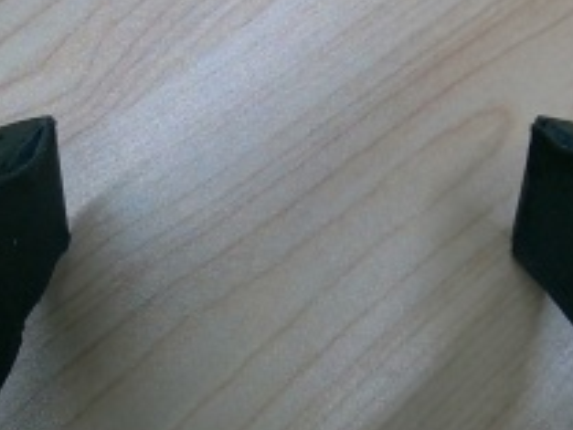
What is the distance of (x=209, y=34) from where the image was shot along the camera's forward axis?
4.58 inches

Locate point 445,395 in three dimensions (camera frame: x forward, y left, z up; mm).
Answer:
(96, -25, -28)

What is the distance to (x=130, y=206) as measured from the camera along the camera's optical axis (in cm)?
10.3

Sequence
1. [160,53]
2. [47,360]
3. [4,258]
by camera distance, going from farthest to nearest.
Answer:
[160,53], [47,360], [4,258]

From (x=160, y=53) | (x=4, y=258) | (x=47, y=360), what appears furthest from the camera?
(x=160, y=53)

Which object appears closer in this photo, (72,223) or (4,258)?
(4,258)

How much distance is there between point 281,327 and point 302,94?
44 millimetres

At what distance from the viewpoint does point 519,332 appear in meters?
0.100

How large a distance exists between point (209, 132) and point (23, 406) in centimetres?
5.5

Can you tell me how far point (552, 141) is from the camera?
0.265 ft

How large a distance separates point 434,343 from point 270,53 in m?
0.061

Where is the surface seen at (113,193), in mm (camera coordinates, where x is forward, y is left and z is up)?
(104, 31, 4)

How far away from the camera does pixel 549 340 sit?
100 millimetres

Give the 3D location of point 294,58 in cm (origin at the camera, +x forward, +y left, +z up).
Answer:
(11.6, -0.1, 3.1)

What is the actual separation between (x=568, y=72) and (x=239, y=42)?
2.56 inches

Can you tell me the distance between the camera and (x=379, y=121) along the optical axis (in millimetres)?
112

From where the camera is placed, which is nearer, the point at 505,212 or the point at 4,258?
the point at 4,258

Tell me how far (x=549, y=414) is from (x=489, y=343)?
1.3 cm

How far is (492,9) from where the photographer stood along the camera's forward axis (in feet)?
0.402

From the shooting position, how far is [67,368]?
3.70 inches

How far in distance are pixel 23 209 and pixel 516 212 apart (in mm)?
81

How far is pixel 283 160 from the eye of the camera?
108mm
